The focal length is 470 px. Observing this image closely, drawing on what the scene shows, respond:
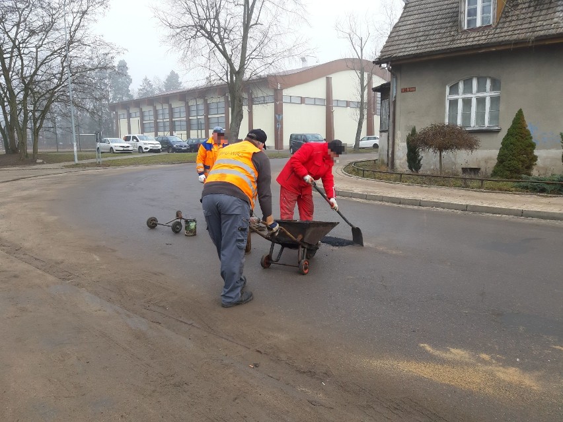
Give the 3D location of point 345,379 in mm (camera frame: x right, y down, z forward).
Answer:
(468, 1224, 3428)

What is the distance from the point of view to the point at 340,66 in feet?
172

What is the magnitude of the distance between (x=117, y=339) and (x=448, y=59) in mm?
15588

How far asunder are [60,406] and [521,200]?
1105 cm

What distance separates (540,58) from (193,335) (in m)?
14.8

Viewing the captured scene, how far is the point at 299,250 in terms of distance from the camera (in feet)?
19.5

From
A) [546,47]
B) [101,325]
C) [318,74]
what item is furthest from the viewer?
[318,74]

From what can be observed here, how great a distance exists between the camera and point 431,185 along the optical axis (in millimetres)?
14086

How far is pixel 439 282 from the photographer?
18.3 ft

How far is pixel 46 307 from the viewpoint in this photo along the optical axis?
4.80 m

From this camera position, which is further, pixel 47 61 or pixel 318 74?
pixel 318 74

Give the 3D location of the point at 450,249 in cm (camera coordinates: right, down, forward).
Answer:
(256, 59, 715)

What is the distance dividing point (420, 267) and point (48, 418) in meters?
4.66

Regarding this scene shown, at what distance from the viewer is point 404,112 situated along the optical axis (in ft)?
57.7

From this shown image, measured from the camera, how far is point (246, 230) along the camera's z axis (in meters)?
4.85

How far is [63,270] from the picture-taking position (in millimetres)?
6105

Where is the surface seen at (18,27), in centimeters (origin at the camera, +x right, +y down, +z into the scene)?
(-1536, -1074, 2758)

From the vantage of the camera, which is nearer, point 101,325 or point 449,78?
point 101,325

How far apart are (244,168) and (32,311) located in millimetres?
2552

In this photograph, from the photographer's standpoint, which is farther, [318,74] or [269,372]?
[318,74]

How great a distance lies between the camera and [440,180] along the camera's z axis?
1476 centimetres

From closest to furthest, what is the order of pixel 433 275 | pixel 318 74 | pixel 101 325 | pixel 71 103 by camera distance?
pixel 101 325 → pixel 433 275 → pixel 71 103 → pixel 318 74

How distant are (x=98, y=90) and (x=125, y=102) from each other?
4076 cm
